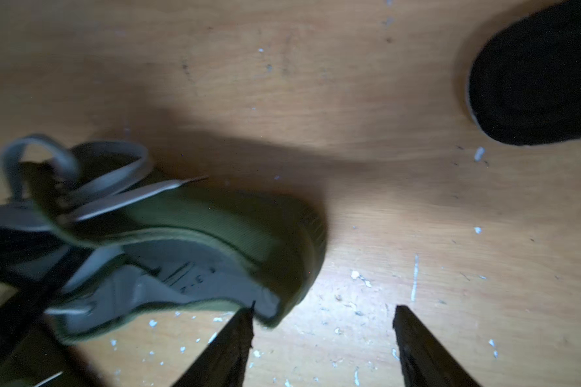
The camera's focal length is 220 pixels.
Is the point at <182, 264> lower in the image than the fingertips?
no
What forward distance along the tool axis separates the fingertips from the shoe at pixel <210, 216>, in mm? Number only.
44
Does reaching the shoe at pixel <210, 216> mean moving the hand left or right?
left
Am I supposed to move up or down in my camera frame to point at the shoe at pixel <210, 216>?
up
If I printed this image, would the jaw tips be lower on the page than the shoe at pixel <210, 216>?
yes
